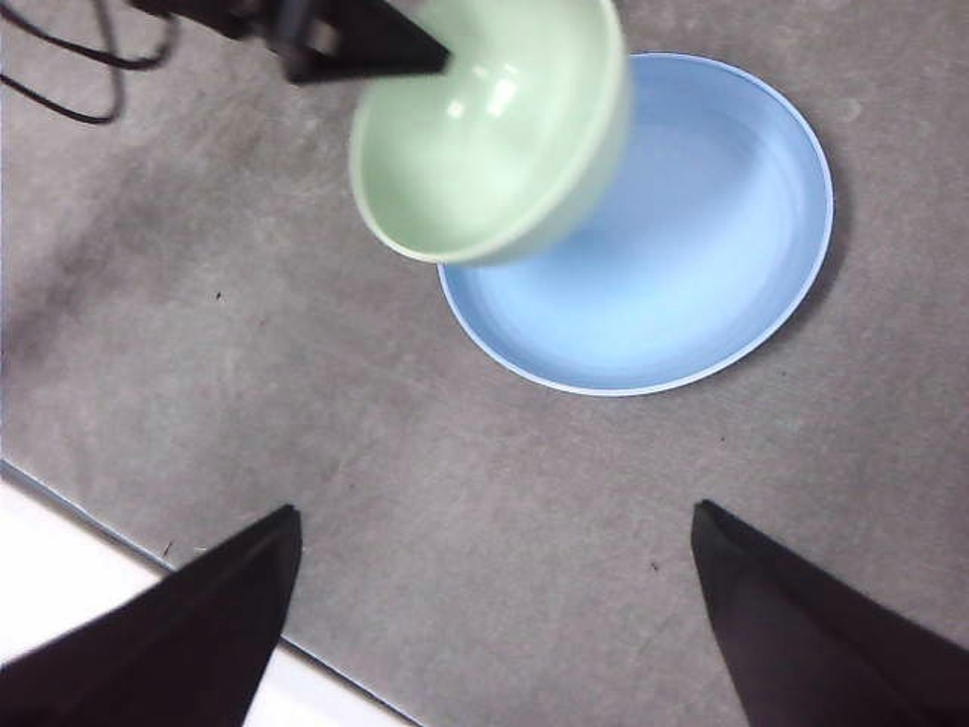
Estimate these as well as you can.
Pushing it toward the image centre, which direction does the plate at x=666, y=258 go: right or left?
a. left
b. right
a. left
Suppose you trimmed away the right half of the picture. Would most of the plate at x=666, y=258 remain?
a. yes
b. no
b. no
